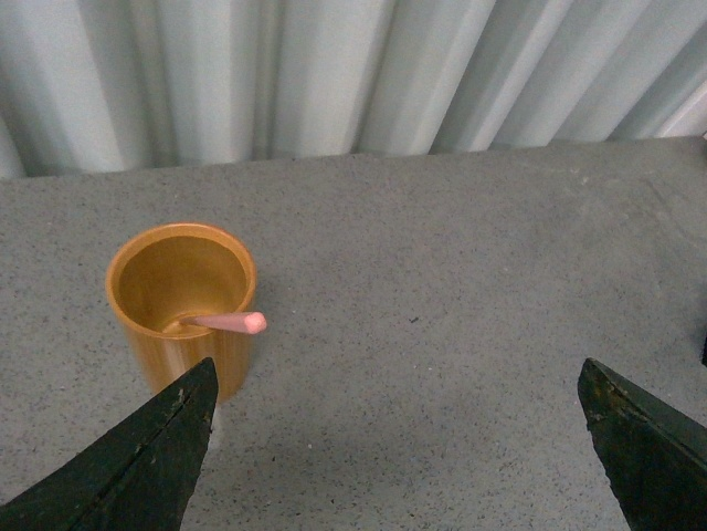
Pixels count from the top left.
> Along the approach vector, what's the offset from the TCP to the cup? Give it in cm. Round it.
18 cm
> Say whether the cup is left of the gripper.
Yes
